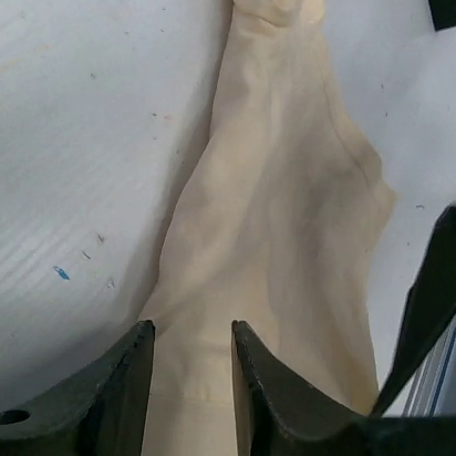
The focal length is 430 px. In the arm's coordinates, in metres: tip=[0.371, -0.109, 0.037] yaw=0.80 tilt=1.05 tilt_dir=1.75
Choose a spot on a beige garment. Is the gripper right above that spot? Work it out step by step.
Beige garment: at (285, 206)
Spot straight below the gripper: (148, 318)
Error right in the image ≈ 0.091 m
Error up in the image ≈ 0.047 m
Image right, in the arm's axes = (cos(yaw), sin(yaw)) = (cos(0.80), sin(0.80)) = (0.697, 0.717)
Image up, in the arm's axes = (-sin(yaw), cos(yaw)) = (-0.717, 0.697)
Move = error right × image right + error up × image up = 0.091 × (0.697, 0.717) + 0.047 × (-0.717, 0.697) = (0.030, 0.098) m
Goal = tip + move = (0.371, -0.109) + (0.030, 0.098) = (0.401, -0.011) m
Length of the move = √(0.030² + 0.098²) = 0.102 m
Lined up (within 0.02 m)? 0.102 ≥ 0.02, so no
